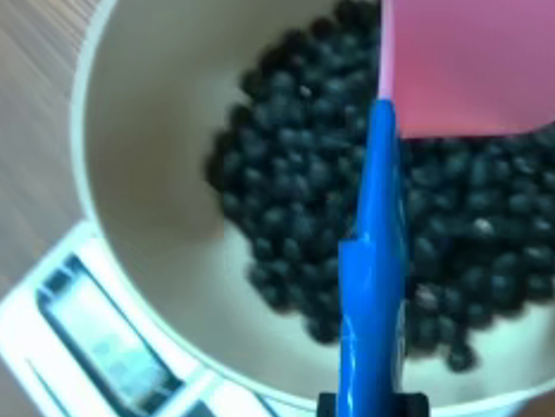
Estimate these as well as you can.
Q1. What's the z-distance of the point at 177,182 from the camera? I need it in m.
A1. 0.242 m

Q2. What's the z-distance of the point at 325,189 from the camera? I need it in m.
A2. 0.236 m

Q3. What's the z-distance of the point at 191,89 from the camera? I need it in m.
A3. 0.249 m

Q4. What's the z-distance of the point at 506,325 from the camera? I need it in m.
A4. 0.221 m

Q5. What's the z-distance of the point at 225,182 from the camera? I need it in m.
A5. 0.251 m

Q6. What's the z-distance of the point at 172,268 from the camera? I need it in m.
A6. 0.218 m

